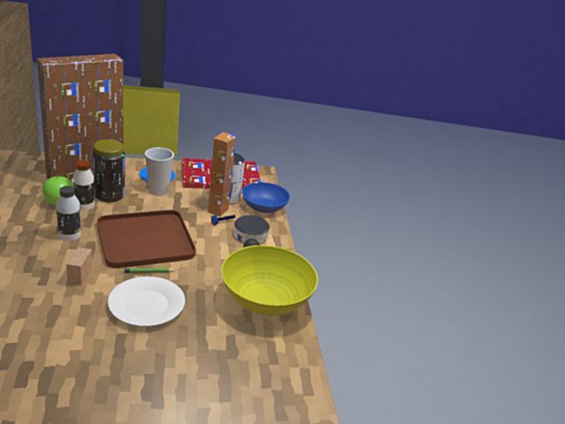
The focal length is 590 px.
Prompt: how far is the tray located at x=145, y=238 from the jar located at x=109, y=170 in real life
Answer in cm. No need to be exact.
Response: 20 centimeters

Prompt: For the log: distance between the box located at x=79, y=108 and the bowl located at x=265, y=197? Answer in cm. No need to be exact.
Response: The distance is about 52 centimeters.

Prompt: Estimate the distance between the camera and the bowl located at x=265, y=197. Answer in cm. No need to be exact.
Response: Maybe 158 centimeters.

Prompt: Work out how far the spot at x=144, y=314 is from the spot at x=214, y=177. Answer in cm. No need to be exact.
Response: About 42 centimeters, straight-line.

